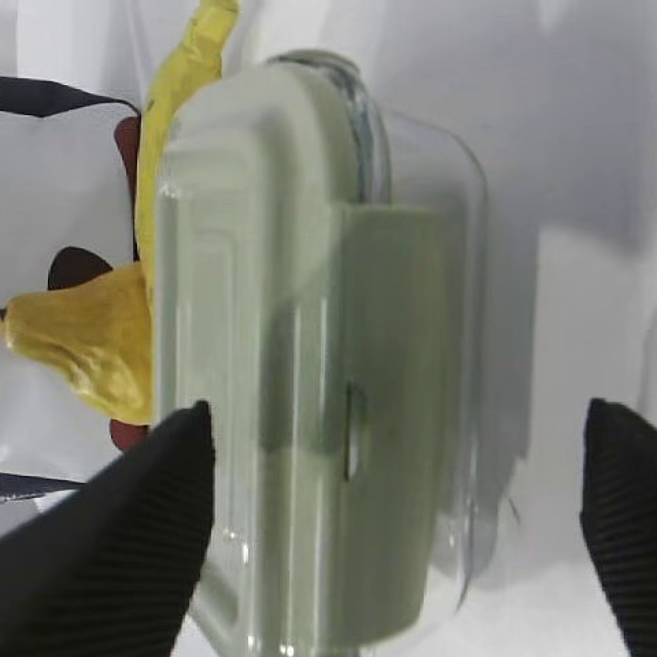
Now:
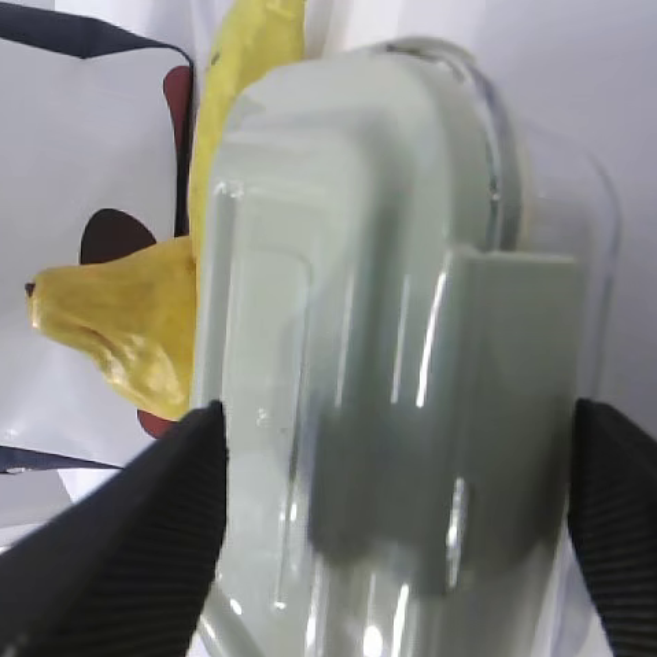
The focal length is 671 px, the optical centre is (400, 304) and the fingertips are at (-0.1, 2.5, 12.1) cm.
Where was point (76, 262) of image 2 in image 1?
[43, 290]
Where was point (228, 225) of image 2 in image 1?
[172, 221]
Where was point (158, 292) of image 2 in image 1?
[115, 309]
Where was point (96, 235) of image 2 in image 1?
[61, 270]
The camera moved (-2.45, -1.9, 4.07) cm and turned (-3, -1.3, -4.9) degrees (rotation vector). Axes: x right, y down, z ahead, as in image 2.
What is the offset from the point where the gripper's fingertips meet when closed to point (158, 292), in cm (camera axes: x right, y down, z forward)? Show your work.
Match in image 1: (115, 309)
Lens distortion: small
Without the rotation = (115, 309) rotated by (3, 1.3, 4.9) degrees = (134, 250)
Disparity in y = 250 - 292 = -42 px
Pixels from centre = 250 - 304 = -54 px
Depth = (focal length * move down - pixels from centre * move ahead) / disparity = (671 * (-1.9) - (-54) * 4.07) / (-42) = (-1274.9 - (-219.78)) / (-42) = -1055.12 / (-42) = 25.1 cm
Right of the camera = (x - centre x) * depth / focal length = (158 - 400) * 25.1 / 671 = -9.1 cm
Down from the camera = (y - centre y) * depth / focal length = (292 - 304) * 25.1 / 671 = -0.4 cm
From the fingertips = (right, down, depth) - fingertips = (-9.1, -0.4, 25.1) - (-0.1, 2.5, 12.1) = (-9.0, -2.9, 13.0) cm
Is that point where the fingertips would close? no
